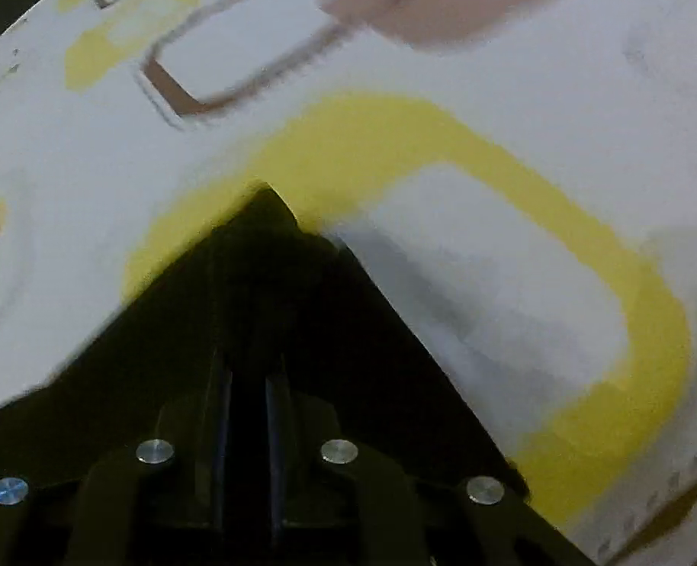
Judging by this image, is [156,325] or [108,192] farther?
[108,192]

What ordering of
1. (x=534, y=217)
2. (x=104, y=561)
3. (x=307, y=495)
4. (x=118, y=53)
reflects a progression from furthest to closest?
1. (x=118, y=53)
2. (x=534, y=217)
3. (x=307, y=495)
4. (x=104, y=561)

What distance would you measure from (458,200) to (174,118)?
24.6cm

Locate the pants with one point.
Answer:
(264, 246)

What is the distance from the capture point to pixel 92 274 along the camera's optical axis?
0.277 meters

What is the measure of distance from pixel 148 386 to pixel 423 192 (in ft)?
0.555

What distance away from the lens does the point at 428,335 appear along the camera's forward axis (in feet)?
0.641

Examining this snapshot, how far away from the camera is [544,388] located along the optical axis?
17.0 centimetres

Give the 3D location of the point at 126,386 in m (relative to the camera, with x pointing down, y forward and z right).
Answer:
(0.056, 0.219, -0.112)

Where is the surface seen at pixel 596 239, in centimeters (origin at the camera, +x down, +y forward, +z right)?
(-1.6, 19.2, 11.4)

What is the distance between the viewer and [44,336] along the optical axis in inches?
10.31

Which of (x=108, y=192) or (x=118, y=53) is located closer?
(x=108, y=192)

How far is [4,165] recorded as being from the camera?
43.6cm

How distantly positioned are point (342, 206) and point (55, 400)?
0.649ft

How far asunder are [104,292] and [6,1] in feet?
9.734

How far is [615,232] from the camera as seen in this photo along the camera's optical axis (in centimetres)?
19.0

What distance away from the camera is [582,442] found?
0.155 meters

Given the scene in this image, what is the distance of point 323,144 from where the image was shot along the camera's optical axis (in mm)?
273
